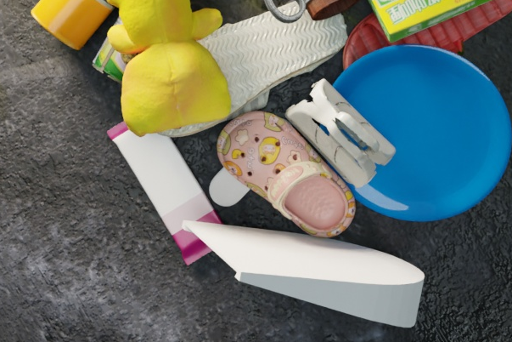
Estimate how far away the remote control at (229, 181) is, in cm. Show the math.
Edge pixels: (263, 113), (223, 206)
Physical size across the view ≈ 12.7 cm
Size in pixels = √((263 − 223)² + (206 − 113)²) = 101 px
Focal length ≈ 780 px
Distance = focal length × physical size / size in pixels = 780 × 12.7 / 101 = 98.1 cm
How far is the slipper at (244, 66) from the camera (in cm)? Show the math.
Edge pixels: (160, 133), (346, 39)
Physical size across the view ≈ 25.8 cm
Size in pixels = √((346 − 160)² + (133 − 39)²) = 208 px
Distance = focal length × physical size / size in pixels = 780 × 25.8 / 208 = 96.8 cm
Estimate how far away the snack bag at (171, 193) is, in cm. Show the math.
Edge pixels: (122, 122), (204, 256)
Physical size across the view ≈ 19.7 cm
Size in pixels = √((204 − 122)² + (256 − 122)²) = 157 px
Distance = focal length × physical size / size in pixels = 780 × 19.7 / 157 = 97.9 cm
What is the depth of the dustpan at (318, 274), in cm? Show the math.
Edge pixels: (182, 227), (421, 292)
Physical size across the view ≈ 27.8 cm
Size in pixels = √((421 − 182)² + (292 − 227)²) = 248 px
Distance = focal length × physical size / size in pixels = 780 × 27.8 / 248 = 87.4 cm
